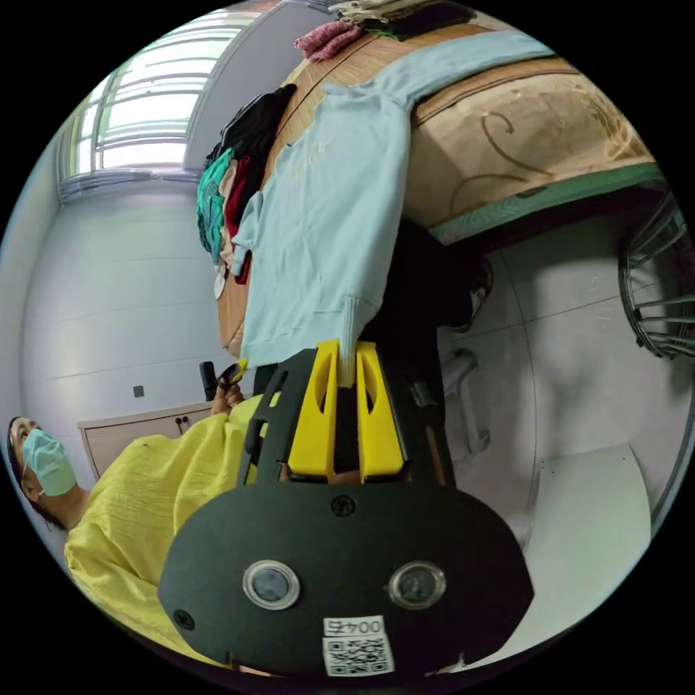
(1) Pixel (181, 398) — depth? Tell me briefly.
Solution: Around 1.67 m.
(2) Can you tell how far pixel (191, 247) is from the camera? Tell me briefly.
Solution: 1.88 m, roughly.
(3) Which lies at a shorter distance from the camera: pixel (198, 246) or pixel (393, 520)? Tell me briefly.
Solution: Closer: pixel (393, 520)
